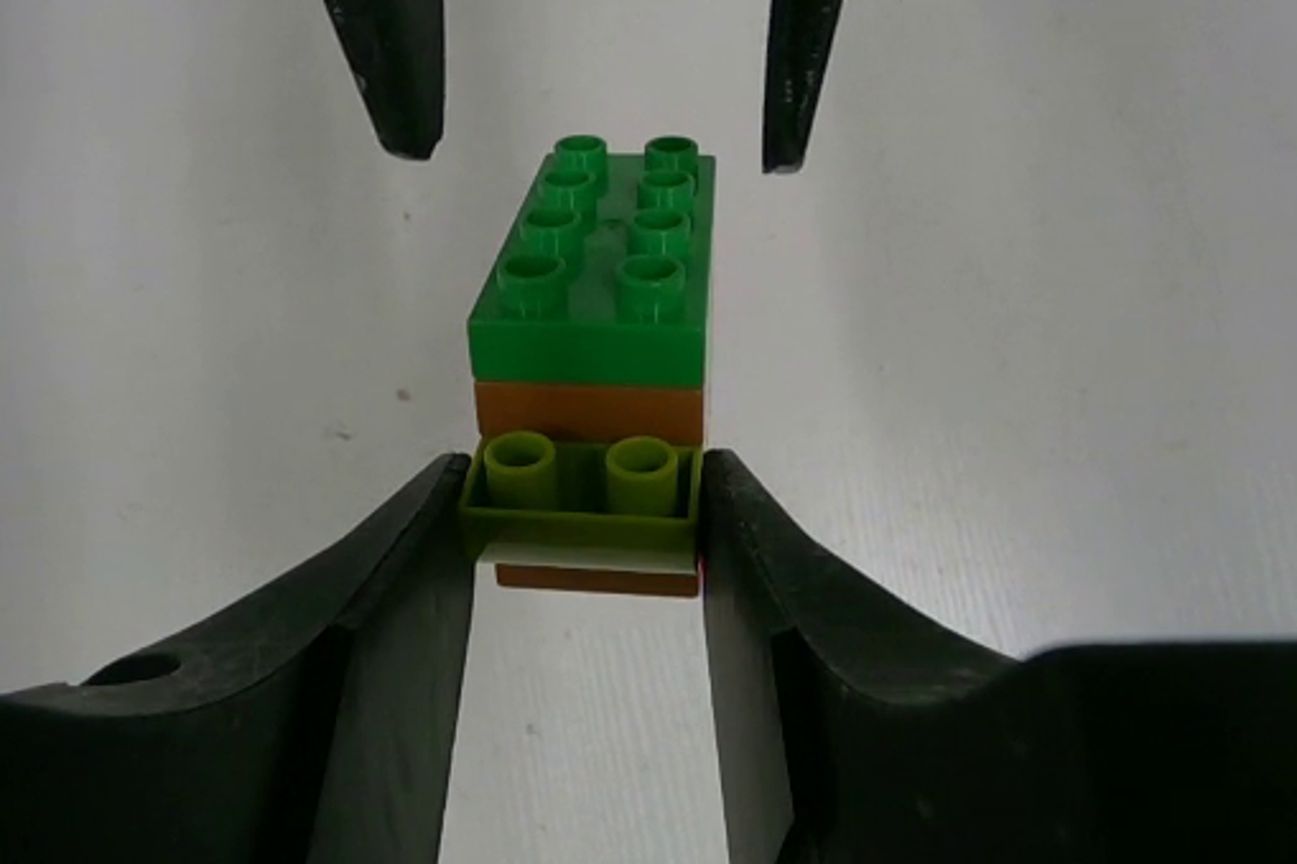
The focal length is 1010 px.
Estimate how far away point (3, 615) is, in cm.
37.3
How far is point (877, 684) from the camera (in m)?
0.068
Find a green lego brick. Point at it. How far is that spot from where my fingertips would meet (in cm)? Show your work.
Where the fingertips would meet: pixel (589, 477), depth ≈ 14.9 cm
Green lego brick: pixel (615, 314), depth ≈ 13.5 cm
Ahead = object depth - fingertip depth = 13.5 - 14.9 = -1.4 cm
Right of the fingertips ≈ 0.4 cm
Down from the fingertips ≈ -2.3 cm
Distance = sqrt(ahead^2 + right^2 + down^2) = sqrt((-1.4)^2 + 0.4^2 + (-2.3)^2) = 2.7 cm
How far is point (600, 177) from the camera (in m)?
0.171
